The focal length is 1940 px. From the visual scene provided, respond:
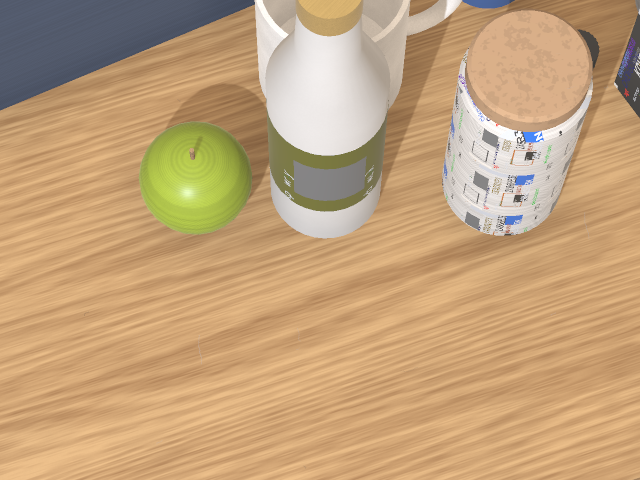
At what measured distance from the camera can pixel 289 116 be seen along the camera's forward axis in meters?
0.918

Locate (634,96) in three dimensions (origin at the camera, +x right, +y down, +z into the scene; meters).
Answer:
(0.172, -0.079, 1.064)

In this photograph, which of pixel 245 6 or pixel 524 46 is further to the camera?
pixel 245 6

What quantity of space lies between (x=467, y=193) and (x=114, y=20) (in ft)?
0.692

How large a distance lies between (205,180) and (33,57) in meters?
0.120

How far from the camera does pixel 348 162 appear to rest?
3.132 feet

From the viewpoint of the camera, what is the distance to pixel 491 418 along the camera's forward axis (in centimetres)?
101.5

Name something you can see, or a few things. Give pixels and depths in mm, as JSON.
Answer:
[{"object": "jar", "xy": [516, 120], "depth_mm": 910}]

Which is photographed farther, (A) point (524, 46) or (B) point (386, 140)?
(B) point (386, 140)

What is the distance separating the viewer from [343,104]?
2.969 feet

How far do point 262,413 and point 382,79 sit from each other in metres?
0.201

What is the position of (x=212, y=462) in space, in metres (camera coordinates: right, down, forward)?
(-0.056, 0.115, 1.006)

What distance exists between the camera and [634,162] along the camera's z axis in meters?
1.066

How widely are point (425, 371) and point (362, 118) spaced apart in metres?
0.169

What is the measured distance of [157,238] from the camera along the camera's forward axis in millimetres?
1049

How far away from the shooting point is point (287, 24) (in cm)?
109.0

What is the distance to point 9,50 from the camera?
1019 mm
